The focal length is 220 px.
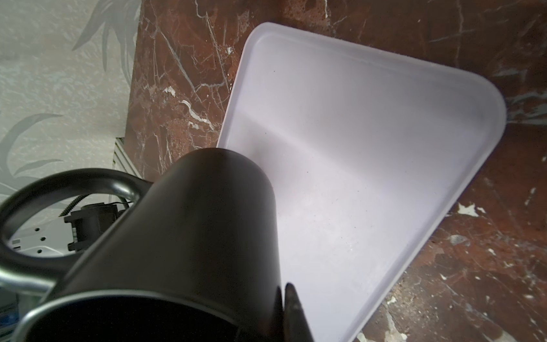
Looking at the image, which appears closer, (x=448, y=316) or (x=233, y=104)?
(x=448, y=316)

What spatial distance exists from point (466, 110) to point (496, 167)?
43 mm

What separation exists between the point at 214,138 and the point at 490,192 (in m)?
0.332

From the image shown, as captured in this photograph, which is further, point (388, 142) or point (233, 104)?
point (233, 104)

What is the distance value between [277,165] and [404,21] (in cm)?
18.1

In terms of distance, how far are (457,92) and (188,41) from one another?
40.9 centimetres

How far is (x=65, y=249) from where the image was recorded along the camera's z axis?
1.230 feet

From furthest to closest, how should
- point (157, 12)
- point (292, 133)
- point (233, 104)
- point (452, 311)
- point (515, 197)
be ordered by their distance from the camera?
1. point (157, 12)
2. point (233, 104)
3. point (292, 133)
4. point (452, 311)
5. point (515, 197)

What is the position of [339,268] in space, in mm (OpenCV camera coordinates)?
(69, 96, 234)

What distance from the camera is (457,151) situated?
16.6 cm

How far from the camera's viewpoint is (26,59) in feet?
1.554

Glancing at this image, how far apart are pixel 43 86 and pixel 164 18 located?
0.347 metres

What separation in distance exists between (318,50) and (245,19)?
13.5 centimetres

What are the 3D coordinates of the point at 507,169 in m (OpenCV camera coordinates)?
(0.163, -0.001, 0.153)

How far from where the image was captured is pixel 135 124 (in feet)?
1.873

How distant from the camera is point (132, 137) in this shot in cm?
59.2

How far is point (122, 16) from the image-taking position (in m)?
0.546

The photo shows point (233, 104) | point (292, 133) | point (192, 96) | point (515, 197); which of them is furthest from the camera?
point (192, 96)

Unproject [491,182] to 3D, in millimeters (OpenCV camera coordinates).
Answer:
(157, 8, 158)

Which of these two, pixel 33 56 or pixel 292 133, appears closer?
pixel 292 133

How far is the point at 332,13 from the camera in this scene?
0.223 meters

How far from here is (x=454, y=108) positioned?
0.165 metres

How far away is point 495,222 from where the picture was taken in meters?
0.159
